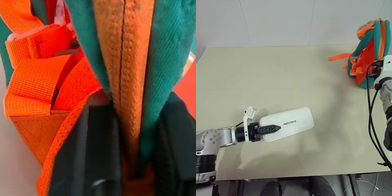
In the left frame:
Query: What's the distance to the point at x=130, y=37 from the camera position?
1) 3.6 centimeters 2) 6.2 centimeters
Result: 2) 6.2 centimeters
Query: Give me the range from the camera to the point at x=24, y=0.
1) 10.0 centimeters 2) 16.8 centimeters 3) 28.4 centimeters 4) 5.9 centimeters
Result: 2) 16.8 centimeters
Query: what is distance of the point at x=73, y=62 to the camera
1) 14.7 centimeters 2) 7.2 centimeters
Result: 1) 14.7 centimeters
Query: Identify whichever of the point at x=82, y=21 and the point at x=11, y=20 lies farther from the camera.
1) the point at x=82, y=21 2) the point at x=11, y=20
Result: 2) the point at x=11, y=20
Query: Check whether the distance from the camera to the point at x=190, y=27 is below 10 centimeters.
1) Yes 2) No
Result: 1) Yes
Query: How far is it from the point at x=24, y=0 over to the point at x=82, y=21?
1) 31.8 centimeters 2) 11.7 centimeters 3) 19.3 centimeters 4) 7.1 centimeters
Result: 2) 11.7 centimeters
